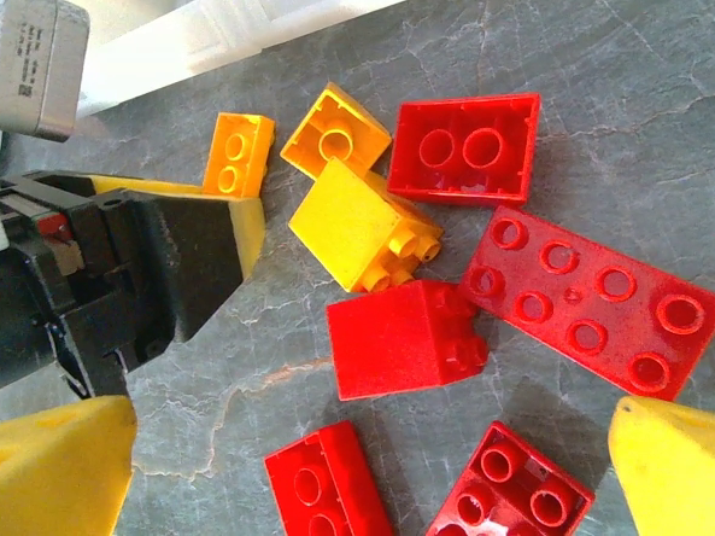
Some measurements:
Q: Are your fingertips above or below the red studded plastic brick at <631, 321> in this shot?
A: below
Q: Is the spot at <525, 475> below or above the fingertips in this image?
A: below
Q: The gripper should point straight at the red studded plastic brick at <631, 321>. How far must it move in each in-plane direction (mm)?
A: 66 right, 2 up
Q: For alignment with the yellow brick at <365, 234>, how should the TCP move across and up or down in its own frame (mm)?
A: 3 left, 7 up
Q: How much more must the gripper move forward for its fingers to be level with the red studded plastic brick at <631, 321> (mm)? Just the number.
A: 30
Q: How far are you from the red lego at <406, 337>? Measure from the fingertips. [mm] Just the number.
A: 51
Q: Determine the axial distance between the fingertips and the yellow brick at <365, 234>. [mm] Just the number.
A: 73
